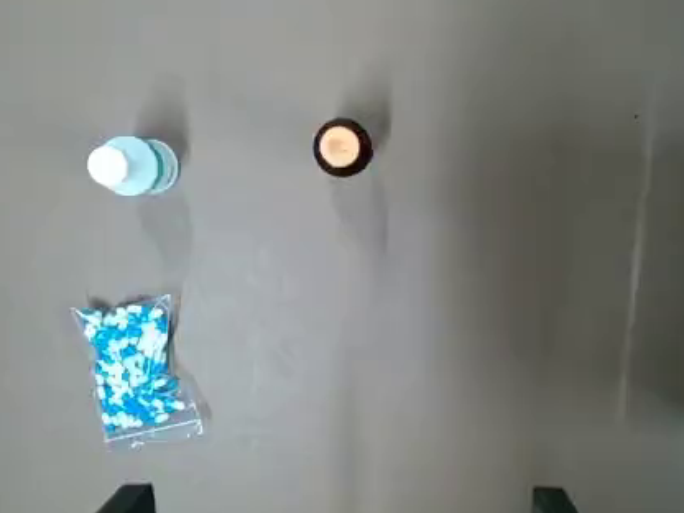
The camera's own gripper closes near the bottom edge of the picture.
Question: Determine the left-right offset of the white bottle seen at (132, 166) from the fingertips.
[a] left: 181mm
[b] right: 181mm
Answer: [a]

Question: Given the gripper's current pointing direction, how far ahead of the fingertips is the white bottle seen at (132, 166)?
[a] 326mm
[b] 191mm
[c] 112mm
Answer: [a]

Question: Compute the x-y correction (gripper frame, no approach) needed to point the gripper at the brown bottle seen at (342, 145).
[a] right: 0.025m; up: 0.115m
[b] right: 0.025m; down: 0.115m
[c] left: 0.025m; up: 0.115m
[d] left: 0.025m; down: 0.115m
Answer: [c]

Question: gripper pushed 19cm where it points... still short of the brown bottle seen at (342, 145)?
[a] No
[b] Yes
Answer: [b]

